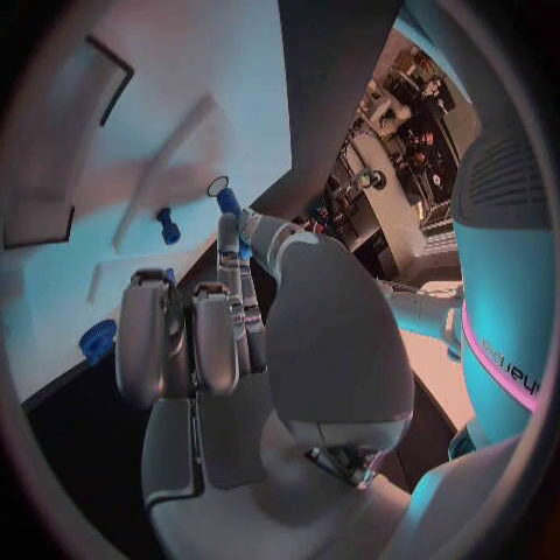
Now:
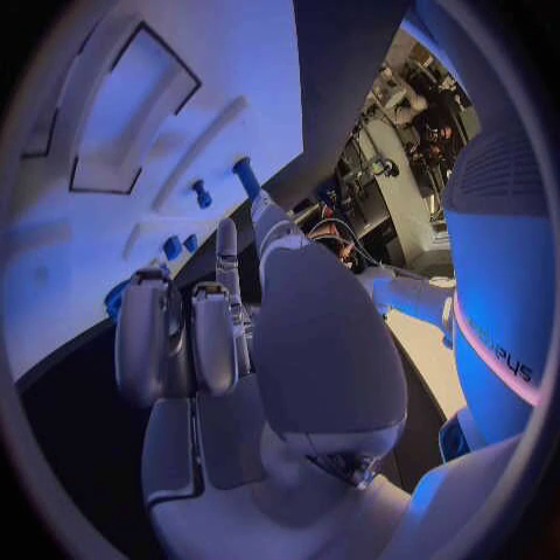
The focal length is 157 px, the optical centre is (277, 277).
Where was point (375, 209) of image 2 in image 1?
[365, 222]
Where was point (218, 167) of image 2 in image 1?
[188, 190]
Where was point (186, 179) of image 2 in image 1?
[147, 208]
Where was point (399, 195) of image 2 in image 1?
[388, 205]
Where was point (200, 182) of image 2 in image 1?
[165, 211]
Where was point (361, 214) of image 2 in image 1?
[352, 228]
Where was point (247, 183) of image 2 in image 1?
[228, 206]
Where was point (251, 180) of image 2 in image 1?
[232, 202]
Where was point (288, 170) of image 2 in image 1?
[276, 189]
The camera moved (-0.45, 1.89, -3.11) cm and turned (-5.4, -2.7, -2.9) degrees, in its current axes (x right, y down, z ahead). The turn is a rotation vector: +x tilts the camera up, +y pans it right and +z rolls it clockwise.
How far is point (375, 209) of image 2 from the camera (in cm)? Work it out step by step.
In image 1: (365, 222)
Lens distortion: too large to triangulate
Estimated depth ~ 134.9 cm
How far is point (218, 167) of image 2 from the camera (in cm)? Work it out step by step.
In image 1: (188, 190)
Lens distortion: too large to triangulate
Estimated depth ~ 13.6 cm
